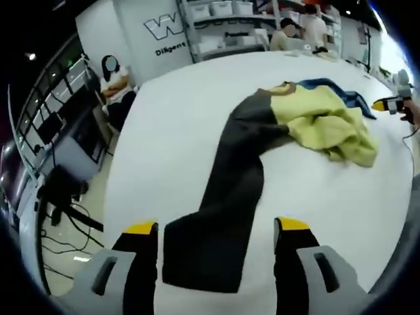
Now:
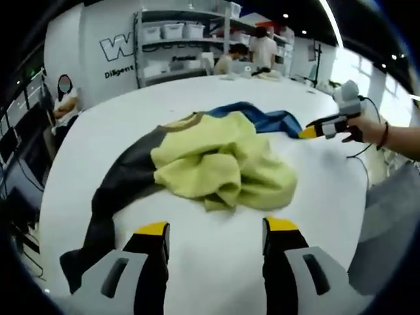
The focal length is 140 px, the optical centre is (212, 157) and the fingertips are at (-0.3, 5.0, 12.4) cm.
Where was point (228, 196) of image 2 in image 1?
[349, 148]
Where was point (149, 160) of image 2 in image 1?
[271, 116]
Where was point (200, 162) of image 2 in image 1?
[314, 122]
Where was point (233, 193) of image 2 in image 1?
[353, 146]
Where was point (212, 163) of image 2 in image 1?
[329, 122]
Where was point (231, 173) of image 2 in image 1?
[350, 130]
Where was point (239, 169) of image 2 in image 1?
[354, 127]
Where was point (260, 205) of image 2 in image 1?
[360, 161]
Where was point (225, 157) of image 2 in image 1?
[338, 118]
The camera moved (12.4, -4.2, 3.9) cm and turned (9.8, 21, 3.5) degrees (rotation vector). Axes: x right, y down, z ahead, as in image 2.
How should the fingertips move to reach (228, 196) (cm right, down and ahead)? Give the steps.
In image 1: (349, 148)
Lens distortion: too large to triangulate
Depth by eye ~ 16.4 cm
Right of the camera = (x - centre x) * depth / focal length = (228 - 212) * 16.4 / 140 = 1.9 cm
Down from the camera = (y - centre y) * depth / focal length = (196 - 157) * 16.4 / 140 = 4.6 cm
Offset = (right, down, depth) - fingertips = (1.9, 4.6, 16.4) - (-0.3, 5.0, 12.4) = (2.2, -0.4, 4.0) cm
Is that point where the fingertips would close? no
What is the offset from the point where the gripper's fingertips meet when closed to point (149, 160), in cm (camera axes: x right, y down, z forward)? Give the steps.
In image 1: (271, 116)
Lens distortion: too large to triangulate
Depth by eye ~ 23.3 cm
Right of the camera ~ -11.4 cm
Down from the camera ~ 0.6 cm
Offset = (right, down, depth) - fingertips = (-11.4, 0.6, 23.3) - (-0.3, 5.0, 12.4) = (-11.1, -4.4, 10.9) cm
Is that point where the fingertips would close? no
